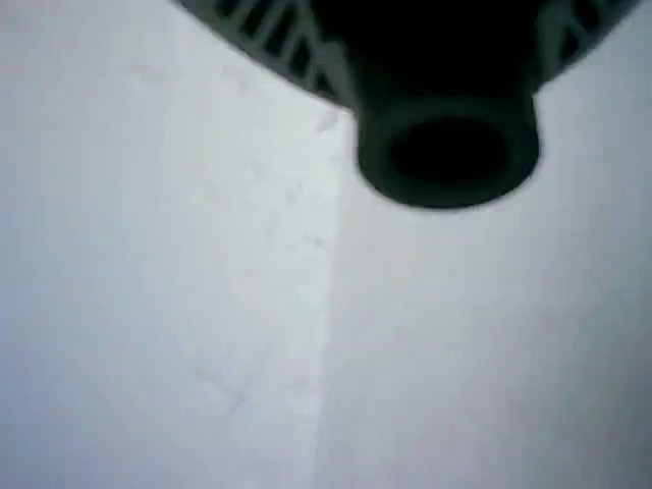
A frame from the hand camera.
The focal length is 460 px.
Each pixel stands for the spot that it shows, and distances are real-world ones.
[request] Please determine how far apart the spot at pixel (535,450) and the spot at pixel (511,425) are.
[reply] 2.0 cm.
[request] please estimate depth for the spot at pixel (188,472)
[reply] 25.0 cm.
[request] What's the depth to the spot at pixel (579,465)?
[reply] 25.9 cm.
